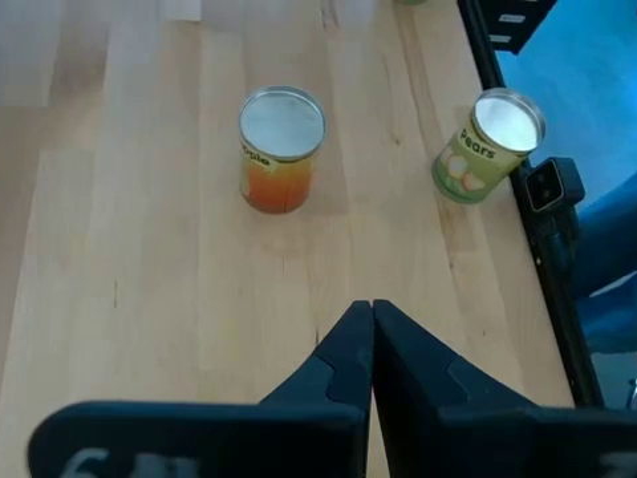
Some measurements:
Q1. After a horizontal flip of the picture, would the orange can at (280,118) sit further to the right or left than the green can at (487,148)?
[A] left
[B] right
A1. B

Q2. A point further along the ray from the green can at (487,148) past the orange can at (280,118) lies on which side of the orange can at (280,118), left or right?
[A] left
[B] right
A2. A

